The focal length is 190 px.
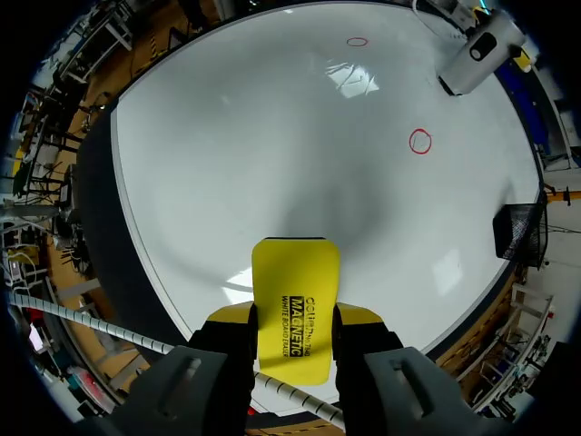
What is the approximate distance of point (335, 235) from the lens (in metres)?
0.17

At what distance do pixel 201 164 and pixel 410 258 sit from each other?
0.24 metres

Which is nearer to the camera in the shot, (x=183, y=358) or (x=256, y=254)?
(x=183, y=358)

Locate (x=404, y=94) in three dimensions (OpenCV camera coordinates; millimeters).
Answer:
(136, -158, 170)

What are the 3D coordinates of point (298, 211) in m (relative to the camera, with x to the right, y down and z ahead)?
(0.003, -0.010, 0.174)

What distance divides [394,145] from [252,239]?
17.4cm

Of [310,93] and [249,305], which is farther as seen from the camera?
[310,93]

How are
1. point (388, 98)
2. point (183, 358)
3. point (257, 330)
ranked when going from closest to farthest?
point (183, 358), point (257, 330), point (388, 98)

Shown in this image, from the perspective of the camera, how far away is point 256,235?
0.17m

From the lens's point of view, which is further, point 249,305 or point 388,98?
point 388,98

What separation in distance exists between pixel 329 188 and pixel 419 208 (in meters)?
0.10

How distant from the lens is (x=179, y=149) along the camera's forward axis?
6.75 inches

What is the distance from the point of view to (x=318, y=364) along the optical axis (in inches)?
3.74

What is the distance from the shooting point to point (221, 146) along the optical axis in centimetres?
17.2

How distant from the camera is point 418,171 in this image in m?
0.17

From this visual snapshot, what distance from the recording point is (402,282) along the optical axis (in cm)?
17.6

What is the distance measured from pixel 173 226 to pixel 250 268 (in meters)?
0.09

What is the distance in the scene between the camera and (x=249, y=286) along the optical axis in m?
0.17

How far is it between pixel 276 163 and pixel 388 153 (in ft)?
0.38

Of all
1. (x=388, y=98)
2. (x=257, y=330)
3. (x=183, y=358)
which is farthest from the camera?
(x=388, y=98)

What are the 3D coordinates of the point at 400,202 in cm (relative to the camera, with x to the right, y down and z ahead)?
(10.8, -2.1, 17.4)

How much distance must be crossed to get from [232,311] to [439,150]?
262 millimetres

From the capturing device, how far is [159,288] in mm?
175
